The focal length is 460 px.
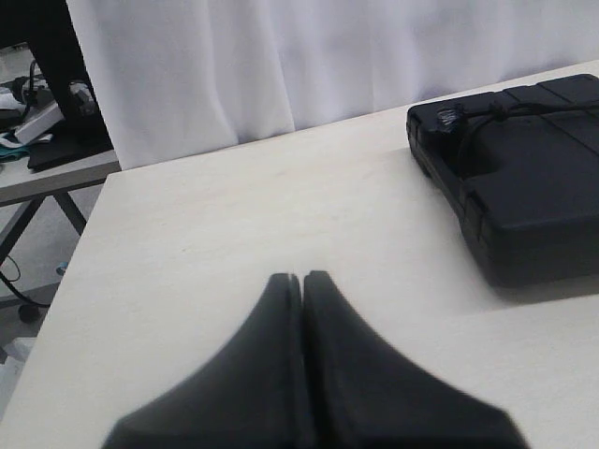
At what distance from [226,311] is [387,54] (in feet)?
1.465

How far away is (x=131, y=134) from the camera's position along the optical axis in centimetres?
66.5

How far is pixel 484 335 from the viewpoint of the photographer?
0.330 metres

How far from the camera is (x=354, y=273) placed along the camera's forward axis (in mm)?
409

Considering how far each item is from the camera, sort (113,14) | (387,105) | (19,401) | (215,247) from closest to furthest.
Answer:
1. (19,401)
2. (215,247)
3. (113,14)
4. (387,105)

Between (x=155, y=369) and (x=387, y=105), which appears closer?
(x=155, y=369)

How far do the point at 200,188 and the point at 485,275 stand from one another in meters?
0.368

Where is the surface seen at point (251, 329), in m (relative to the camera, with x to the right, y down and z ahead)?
(-0.009, 0.024, 0.086)

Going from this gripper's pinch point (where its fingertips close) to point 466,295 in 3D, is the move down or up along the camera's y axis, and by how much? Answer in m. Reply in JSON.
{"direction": "down", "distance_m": 0.040}

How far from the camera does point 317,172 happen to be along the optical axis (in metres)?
0.577

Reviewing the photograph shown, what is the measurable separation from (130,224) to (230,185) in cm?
13.0

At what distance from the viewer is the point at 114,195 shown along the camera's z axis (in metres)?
0.633

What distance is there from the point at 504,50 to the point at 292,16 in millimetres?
322

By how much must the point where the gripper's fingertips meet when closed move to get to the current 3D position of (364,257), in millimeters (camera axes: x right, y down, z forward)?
(60, 18, 305)

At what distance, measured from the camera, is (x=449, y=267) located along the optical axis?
39.2 cm

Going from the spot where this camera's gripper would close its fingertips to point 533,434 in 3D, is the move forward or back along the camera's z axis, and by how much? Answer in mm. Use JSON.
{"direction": "forward", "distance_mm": 148}

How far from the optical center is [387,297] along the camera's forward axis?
0.377 meters

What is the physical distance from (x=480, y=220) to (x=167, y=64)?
45.6cm

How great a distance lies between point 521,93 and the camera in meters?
0.508

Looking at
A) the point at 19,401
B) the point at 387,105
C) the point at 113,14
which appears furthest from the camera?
the point at 387,105

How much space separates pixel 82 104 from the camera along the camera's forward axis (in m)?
0.816

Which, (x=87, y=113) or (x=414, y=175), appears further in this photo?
(x=87, y=113)

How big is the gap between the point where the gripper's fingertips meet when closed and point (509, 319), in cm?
27.0

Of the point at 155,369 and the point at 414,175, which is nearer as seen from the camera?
the point at 155,369

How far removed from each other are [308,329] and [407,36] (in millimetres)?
639

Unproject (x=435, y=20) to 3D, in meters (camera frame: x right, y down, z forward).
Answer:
(0.194, -0.258, 0.653)

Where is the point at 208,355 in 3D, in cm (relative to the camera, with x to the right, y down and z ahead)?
(-7.0, 12.0, 36.4)
